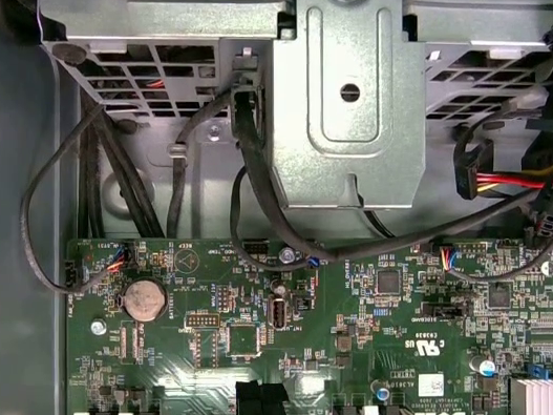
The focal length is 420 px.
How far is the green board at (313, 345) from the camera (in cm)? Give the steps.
True size ≈ 23.6 cm
Edges: (68, 316), (524, 371)
Size in pixels = √((524 - 68)² + (371 - 316)²) = 459 px
Distance from the camera = focal length · true size / size in pixels = 420 · 23.6 / 459 = 21.6 cm
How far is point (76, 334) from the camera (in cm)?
20.7
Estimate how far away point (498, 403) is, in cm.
21.1
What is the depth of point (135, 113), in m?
0.208
